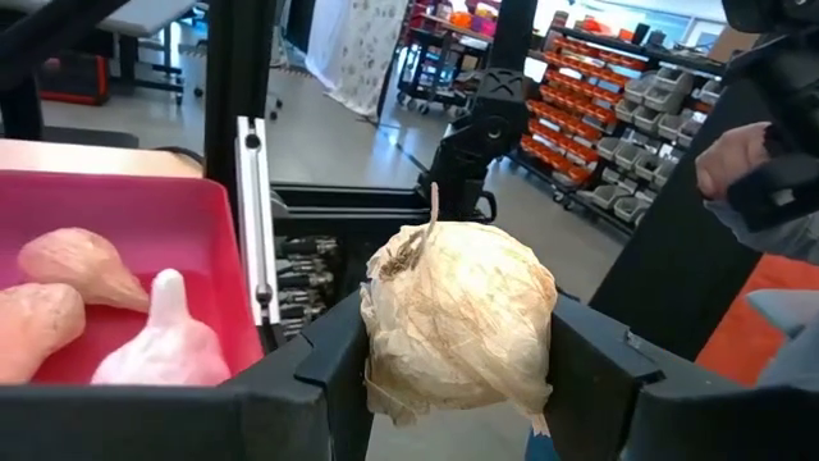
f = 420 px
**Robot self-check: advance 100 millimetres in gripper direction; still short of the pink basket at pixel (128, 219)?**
yes

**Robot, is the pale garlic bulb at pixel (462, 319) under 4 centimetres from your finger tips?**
yes

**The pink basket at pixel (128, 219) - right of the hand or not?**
no

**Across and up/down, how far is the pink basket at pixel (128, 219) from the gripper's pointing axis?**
left 195 millimetres, down 27 millimetres

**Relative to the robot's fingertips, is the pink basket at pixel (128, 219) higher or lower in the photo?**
higher

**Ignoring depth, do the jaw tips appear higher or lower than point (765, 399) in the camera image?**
higher

